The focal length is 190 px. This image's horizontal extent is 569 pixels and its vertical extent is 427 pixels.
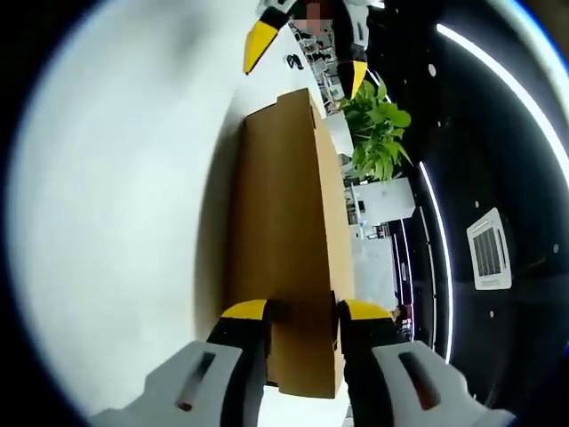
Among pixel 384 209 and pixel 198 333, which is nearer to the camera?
pixel 198 333

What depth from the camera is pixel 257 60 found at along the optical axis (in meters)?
0.115

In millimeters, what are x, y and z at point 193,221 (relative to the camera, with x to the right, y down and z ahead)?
(-82, 2, 133)

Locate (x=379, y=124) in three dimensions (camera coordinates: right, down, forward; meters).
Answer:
(0.259, -0.296, 0.502)

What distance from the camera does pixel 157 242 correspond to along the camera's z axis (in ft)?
0.326

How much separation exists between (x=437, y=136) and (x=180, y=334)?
4288 mm

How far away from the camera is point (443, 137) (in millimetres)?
2564

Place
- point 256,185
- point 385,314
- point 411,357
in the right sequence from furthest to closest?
point 256,185
point 385,314
point 411,357

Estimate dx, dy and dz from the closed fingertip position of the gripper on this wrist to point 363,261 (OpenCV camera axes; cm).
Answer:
(37.4, 19.3, 90.9)

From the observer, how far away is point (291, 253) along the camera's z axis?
0.394ft

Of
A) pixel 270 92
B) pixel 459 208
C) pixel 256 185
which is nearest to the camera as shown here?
pixel 256 185

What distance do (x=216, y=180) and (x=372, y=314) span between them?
16.7 centimetres

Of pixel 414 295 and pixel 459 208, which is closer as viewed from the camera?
pixel 459 208

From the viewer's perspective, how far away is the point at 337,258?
0.136m

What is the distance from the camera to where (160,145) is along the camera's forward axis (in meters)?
0.106

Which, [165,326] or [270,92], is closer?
[165,326]

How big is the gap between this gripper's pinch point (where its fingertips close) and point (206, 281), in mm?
85

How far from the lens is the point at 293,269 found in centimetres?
11.6

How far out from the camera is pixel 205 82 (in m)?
0.151

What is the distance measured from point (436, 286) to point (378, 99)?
4.958m

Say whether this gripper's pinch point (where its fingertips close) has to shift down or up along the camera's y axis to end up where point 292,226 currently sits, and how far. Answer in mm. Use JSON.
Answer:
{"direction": "up", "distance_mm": 50}

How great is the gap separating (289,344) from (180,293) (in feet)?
0.271

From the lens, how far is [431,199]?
3562 mm

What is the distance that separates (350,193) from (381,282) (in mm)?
2987

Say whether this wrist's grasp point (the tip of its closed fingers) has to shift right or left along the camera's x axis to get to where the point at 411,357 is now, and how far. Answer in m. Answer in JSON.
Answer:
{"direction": "right", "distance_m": 0.034}

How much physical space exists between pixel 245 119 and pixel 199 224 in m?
0.164
